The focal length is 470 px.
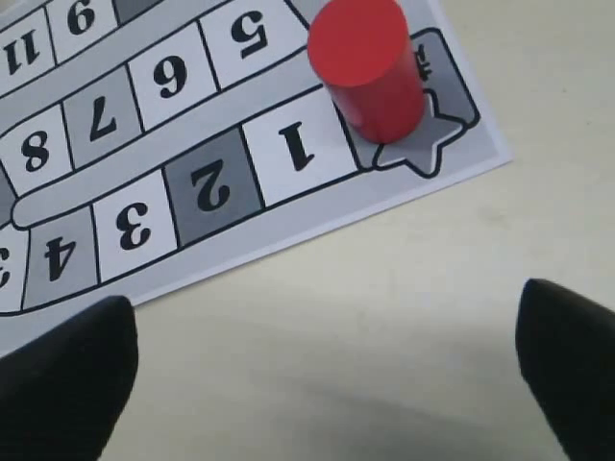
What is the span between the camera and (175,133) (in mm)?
240

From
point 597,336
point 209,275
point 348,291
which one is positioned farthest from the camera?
point 209,275

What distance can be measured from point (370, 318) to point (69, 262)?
158 mm

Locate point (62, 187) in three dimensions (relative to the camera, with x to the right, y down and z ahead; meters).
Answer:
(-0.131, -0.013, 0.257)

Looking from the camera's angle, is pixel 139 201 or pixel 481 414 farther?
pixel 139 201

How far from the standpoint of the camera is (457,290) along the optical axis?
18.1 centimetres

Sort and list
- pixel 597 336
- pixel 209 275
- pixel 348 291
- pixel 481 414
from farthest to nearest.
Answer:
1. pixel 209 275
2. pixel 348 291
3. pixel 481 414
4. pixel 597 336

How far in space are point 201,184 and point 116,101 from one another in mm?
75

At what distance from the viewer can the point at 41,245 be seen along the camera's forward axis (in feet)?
0.83

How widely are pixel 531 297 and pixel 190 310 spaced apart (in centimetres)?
15.1

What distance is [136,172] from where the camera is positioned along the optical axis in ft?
0.80

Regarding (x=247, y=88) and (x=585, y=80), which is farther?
(x=247, y=88)

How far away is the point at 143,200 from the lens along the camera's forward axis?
0.782 feet

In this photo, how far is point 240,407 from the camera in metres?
0.20

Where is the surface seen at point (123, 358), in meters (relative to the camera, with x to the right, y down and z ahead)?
(-0.044, 0.035, 0.113)

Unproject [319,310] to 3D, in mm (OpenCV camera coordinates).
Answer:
(5, 41, 197)

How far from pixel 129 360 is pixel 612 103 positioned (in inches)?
7.21

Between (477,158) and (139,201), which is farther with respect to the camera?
(139,201)

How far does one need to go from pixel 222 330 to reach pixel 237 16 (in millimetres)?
154

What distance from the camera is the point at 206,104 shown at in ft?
0.78

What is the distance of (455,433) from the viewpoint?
0.17 m

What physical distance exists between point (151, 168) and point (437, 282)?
0.15 meters

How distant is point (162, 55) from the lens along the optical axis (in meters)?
0.25
